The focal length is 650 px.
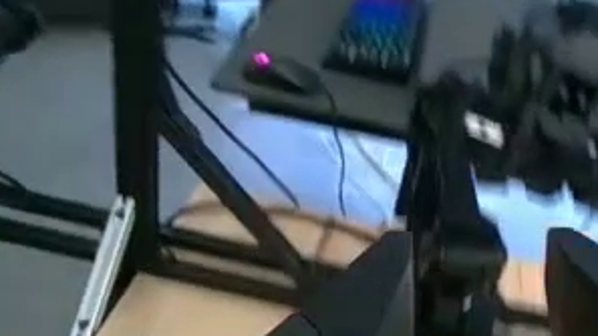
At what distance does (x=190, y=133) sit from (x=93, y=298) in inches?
8.21

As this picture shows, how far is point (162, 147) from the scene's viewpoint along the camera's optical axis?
77.2cm

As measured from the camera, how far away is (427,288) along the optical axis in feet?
2.436

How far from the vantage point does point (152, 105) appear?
2.285ft

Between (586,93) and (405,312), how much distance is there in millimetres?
519

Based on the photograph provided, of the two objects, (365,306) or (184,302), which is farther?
(184,302)

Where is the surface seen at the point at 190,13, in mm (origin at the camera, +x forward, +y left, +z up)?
(3638, 565, 837)

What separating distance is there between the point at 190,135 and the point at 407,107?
1.702 feet

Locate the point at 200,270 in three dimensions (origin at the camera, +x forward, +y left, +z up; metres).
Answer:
(0.832, 0.115, -0.124)

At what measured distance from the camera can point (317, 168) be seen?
2495 mm

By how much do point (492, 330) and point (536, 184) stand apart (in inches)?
13.09

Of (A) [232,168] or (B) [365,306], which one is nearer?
(B) [365,306]

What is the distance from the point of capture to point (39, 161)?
2.567 meters

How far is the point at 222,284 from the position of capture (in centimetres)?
82.2

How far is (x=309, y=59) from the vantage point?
1222mm

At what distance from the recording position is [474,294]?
737 mm

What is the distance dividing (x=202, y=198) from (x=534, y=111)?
0.562m

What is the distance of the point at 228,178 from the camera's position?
73.2 cm

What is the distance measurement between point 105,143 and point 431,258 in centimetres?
217.9

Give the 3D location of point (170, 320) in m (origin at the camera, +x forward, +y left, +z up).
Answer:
(0.778, 0.140, -0.171)
